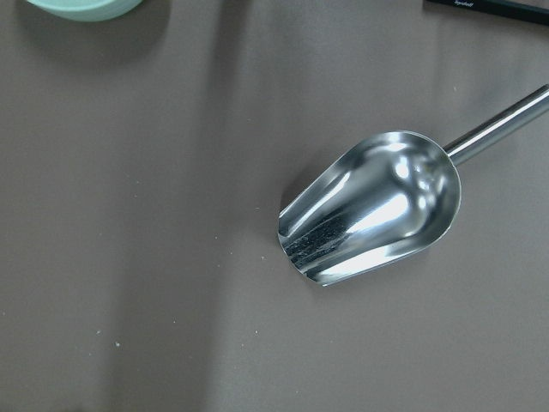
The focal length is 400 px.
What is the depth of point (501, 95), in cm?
35.0
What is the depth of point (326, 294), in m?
0.343
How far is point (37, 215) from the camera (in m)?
0.341
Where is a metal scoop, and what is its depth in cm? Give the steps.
Pixel: (377, 207)
Endpoints: (401, 131), (442, 235)
Span in pixels = √((442 - 401)² + (235 - 131)²) = 112 px
Physical span ≈ 8.8 cm
Depth = focal length × physical span / span in pixels = 400 × 8.8 / 112 = 31.4 cm
